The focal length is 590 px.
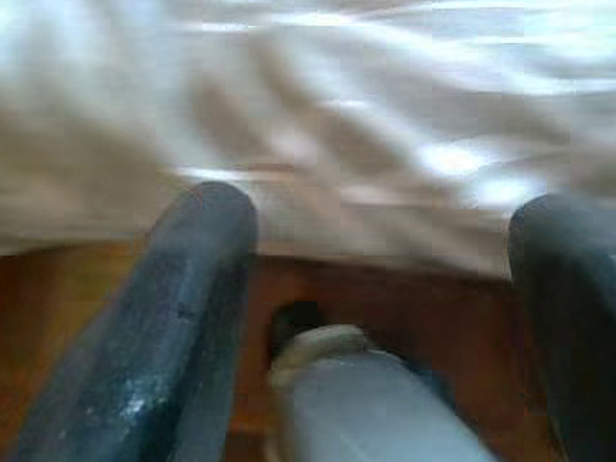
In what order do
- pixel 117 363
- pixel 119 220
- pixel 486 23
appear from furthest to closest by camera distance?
pixel 119 220
pixel 486 23
pixel 117 363

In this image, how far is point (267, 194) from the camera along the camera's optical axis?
0.784 ft

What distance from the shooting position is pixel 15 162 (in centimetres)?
24.1

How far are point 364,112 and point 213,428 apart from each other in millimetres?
165

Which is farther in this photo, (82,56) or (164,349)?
(82,56)

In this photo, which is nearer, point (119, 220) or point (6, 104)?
point (6, 104)

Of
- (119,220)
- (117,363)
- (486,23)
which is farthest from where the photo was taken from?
(119,220)

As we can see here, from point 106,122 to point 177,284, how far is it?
17.5 centimetres

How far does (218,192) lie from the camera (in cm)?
9.6

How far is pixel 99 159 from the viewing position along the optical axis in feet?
0.767

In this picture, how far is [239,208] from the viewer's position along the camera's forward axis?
92 mm

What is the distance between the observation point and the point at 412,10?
0.209 meters

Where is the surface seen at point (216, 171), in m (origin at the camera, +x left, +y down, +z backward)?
(0.037, -0.024, -0.232)

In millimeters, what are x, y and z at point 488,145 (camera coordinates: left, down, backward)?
(-71, -34, -221)

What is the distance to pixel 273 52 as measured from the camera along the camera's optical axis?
214 millimetres

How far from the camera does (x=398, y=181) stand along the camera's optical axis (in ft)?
0.761

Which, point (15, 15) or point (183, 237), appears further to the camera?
point (15, 15)

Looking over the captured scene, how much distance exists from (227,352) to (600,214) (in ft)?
0.186

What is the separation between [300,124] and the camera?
8.76 inches

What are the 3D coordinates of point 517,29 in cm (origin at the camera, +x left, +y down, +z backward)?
(-7.9, -7.7, -20.9)

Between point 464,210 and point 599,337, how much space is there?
175 millimetres

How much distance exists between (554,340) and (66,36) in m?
0.203

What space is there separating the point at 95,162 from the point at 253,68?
7.6 centimetres
